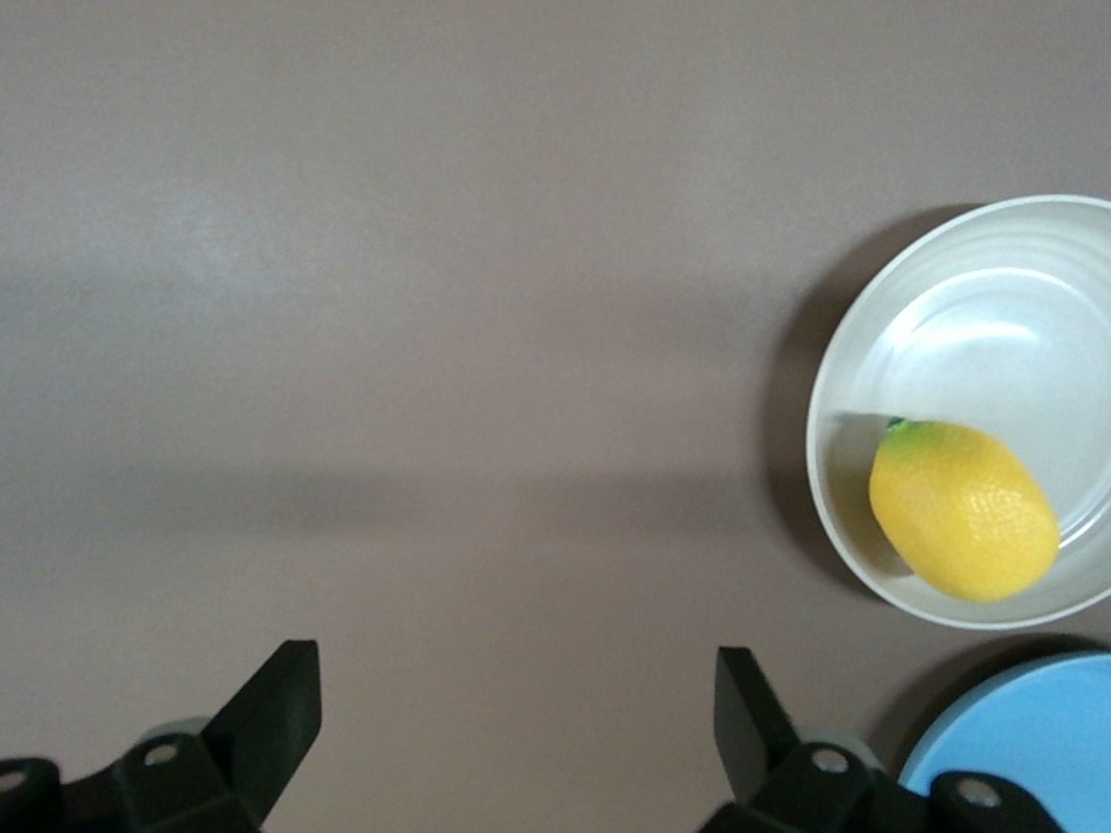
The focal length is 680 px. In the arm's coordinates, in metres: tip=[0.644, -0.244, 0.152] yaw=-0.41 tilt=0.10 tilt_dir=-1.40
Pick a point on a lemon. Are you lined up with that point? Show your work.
Lemon: at (964, 511)
Where the gripper would land: (520, 498)
Offset right in the image: about 0.176 m
Offset up in the image: about 0.007 m
Image right, in the arm's axes = (cos(yaw), sin(yaw)) = (cos(-0.41), sin(-0.41)) = (0.917, -0.399)
Image up, in the arm's axes = (-sin(yaw), cos(yaw)) = (0.399, 0.917)
Move = offset right * image right + offset up * image up = 0.176 * (0.917, -0.399) + 0.007 * (0.399, 0.917) = (0.164, -0.064) m
Target = tip + move = (0.644, -0.244) + (0.164, -0.064) = (0.808, -0.308) m
Length of the move = sqrt(0.164^2 + (-0.064)^2) = 0.176 m
Lined up (within 0.02 m)? 0.176 >= 0.02, so no
